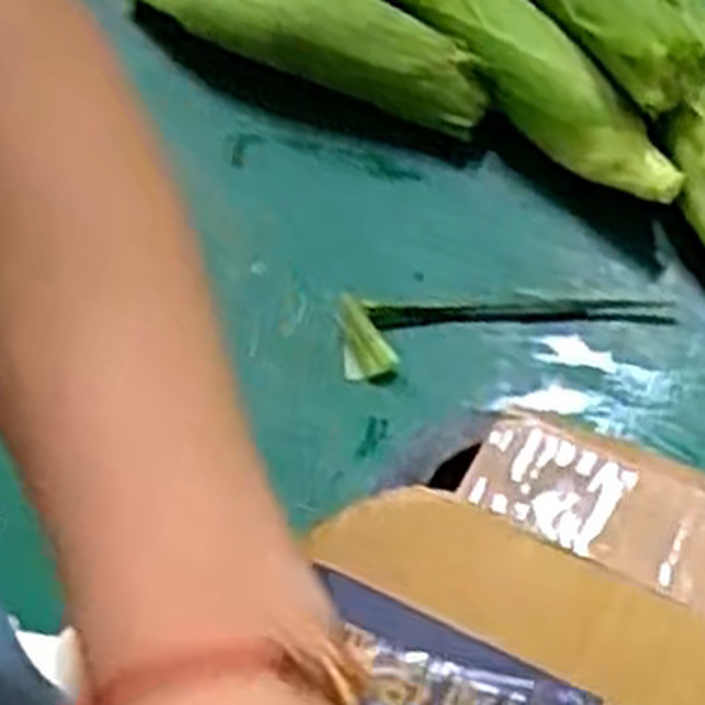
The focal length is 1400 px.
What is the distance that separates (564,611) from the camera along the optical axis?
1.151 ft

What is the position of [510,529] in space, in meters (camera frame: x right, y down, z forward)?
(0.042, 0.046, 0.365)

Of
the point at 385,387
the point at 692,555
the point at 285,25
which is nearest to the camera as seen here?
the point at 692,555

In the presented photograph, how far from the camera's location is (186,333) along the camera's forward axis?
0.340 metres

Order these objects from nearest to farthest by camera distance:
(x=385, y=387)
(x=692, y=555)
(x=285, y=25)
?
(x=692, y=555), (x=385, y=387), (x=285, y=25)

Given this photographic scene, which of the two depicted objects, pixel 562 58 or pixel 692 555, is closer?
pixel 692 555

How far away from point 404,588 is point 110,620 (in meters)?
0.090

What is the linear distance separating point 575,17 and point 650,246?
0.133 meters

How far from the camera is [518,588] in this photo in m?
0.356

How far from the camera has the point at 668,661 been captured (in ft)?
1.115

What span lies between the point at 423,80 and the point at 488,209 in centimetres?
8.2

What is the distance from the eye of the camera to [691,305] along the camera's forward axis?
74.3 centimetres

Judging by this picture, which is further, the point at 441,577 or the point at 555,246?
the point at 555,246

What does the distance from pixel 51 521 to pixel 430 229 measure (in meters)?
0.504

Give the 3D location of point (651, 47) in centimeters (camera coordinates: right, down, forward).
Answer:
(15.6, -15.9, 73.2)

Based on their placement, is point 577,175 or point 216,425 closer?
point 216,425

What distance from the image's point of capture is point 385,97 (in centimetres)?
81.9

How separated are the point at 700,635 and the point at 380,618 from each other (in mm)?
81

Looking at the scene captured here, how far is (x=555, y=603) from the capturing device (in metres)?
0.352

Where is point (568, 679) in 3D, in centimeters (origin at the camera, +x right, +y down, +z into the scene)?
(5.4, 8.2, 34.3)

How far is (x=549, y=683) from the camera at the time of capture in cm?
34.3

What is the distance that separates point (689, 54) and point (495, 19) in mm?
123

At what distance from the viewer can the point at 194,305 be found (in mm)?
346
